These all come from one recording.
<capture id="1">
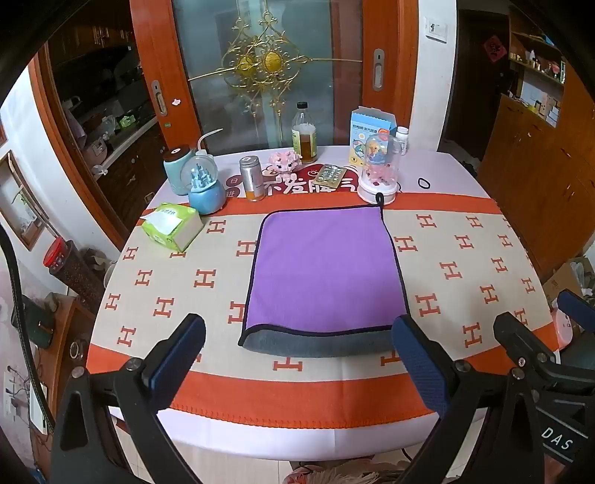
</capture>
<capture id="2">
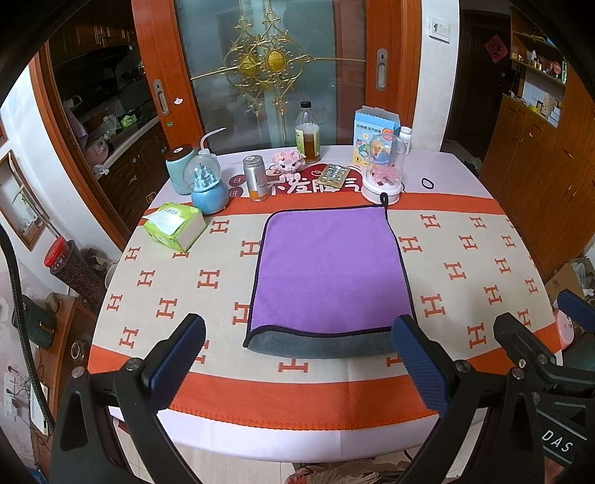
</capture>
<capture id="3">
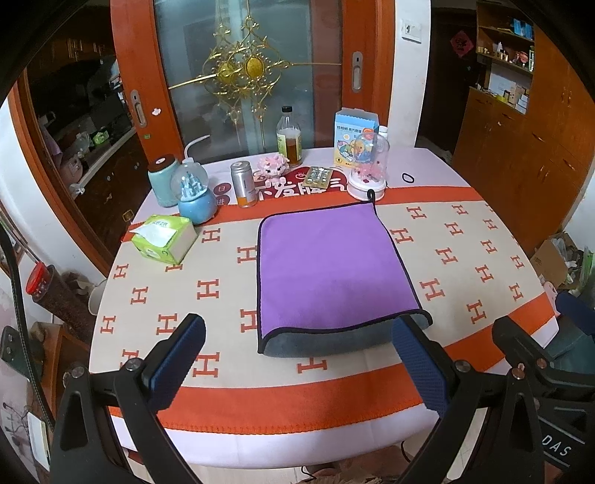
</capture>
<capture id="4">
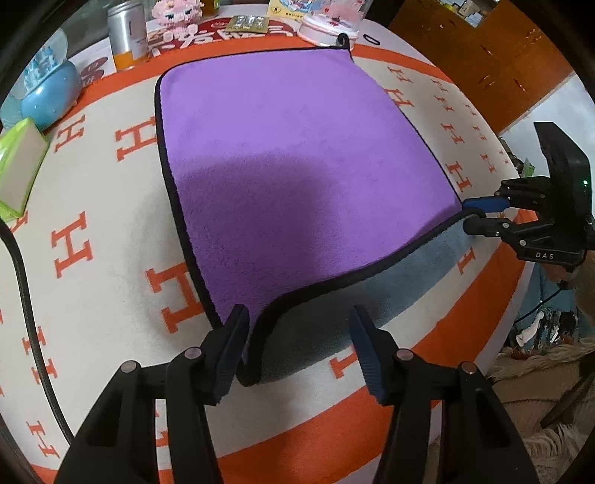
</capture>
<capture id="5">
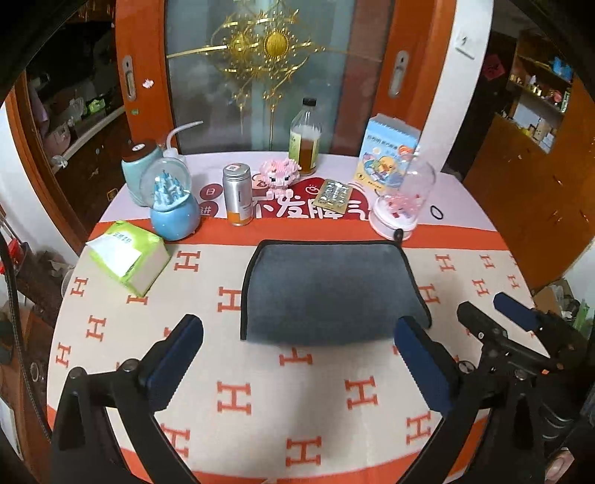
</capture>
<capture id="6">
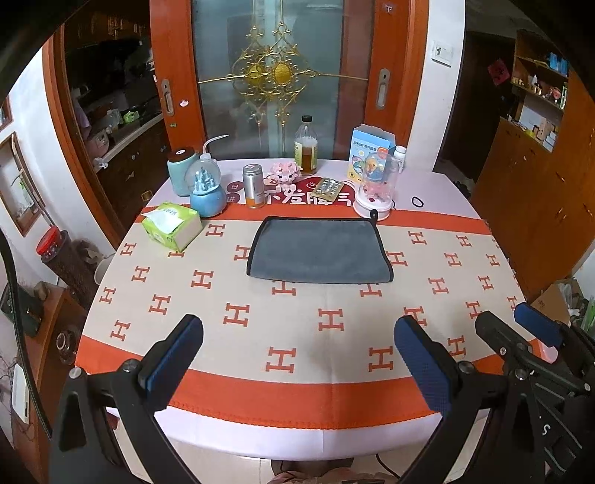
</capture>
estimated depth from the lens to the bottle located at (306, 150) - 654 mm
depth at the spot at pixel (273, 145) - 844 mm
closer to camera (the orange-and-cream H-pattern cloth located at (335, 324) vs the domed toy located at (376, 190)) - The orange-and-cream H-pattern cloth
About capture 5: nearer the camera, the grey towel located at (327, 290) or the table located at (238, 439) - The table
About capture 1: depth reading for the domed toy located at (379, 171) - 495 mm
